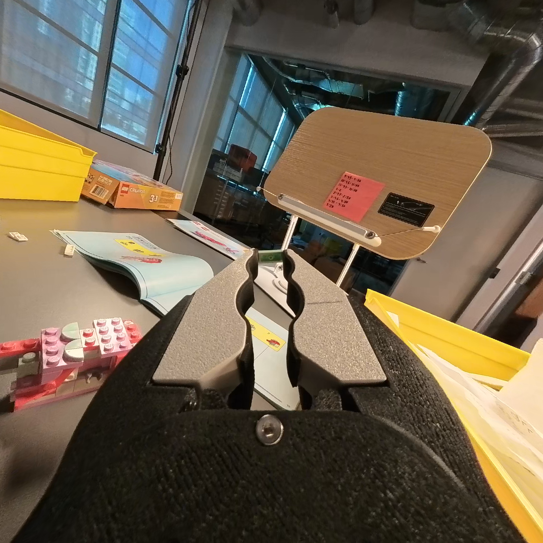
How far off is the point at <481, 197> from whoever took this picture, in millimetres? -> 3144 millimetres.
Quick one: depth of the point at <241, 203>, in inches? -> 174.4 inches.
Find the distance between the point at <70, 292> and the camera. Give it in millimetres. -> 221 millimetres.
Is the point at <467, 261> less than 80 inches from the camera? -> No.
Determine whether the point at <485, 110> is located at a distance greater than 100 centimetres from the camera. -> Yes.
